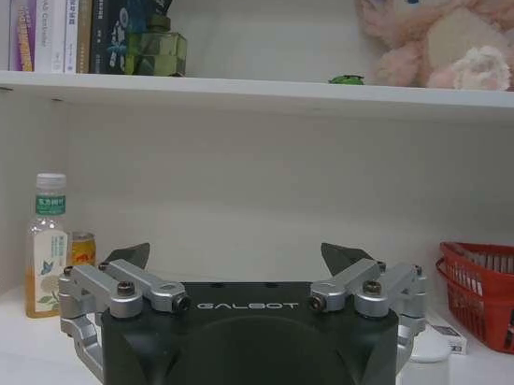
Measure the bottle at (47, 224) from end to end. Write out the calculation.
Actual size ≈ 20.3 cm
Endpoints: (45, 316), (49, 174)
Apparent size = sqrt((49 - 45)^2 + (316 - 174)^2) = 142 px
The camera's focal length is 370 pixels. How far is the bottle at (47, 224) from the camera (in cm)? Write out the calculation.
Depth = focal length * actual size / apparent size = 370 * 20.3 / 142 = 52.9 cm
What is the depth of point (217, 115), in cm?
70.4
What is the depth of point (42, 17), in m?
0.554
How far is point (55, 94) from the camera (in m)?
0.606
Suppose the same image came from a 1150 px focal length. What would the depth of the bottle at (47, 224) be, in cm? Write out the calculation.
Depth = focal length * actual size / apparent size = 1150 * 20.3 / 142 = 164.4 cm
